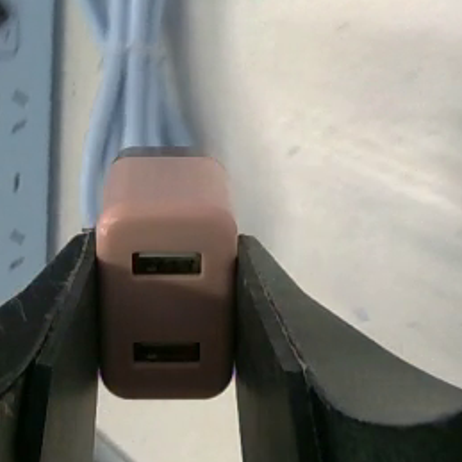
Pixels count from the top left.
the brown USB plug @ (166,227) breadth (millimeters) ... 23
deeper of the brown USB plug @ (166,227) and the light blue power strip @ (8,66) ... light blue power strip
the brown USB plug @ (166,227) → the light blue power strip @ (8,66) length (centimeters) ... 23
